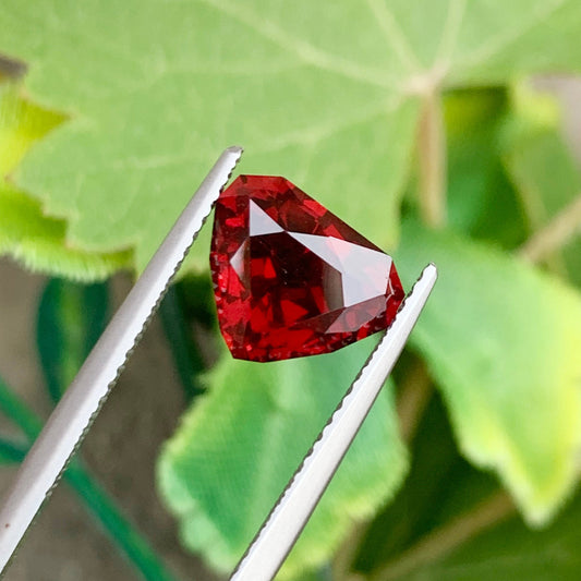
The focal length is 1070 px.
- the point at <292, 304> observed depth (metres): 0.067
- measured distance the plant stem at pixel <432, 160> to the green leaf at pixel <269, 452> (metres): 0.029
- range the point at <318, 24> to the point at <292, 304> (metres): 0.029
- the plant stem at pixel <432, 160> observed depth (metres): 0.095
- d(the point at <347, 213>, the point at <294, 414>) (metres): 0.017
- sensor-to-green leaf at pixel <269, 452> distance (metres): 0.089
- depth at the point at <318, 24> (metres): 0.086
